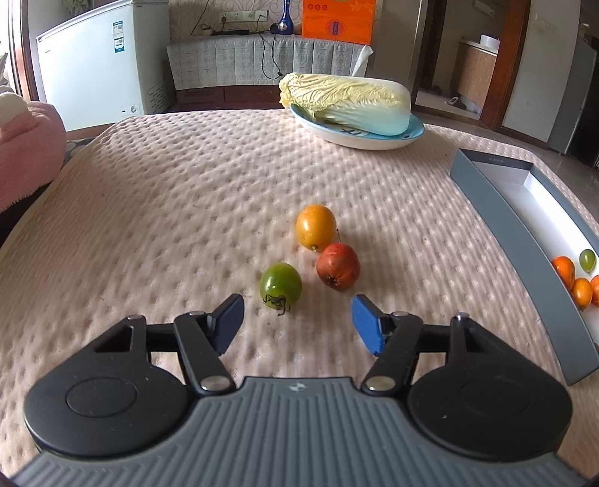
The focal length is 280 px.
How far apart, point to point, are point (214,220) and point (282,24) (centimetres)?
178.0
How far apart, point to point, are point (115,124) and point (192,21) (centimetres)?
174.8
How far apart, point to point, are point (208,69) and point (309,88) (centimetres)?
143.0
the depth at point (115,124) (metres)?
0.401
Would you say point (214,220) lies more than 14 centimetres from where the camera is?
yes
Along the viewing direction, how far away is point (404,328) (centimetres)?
9.0
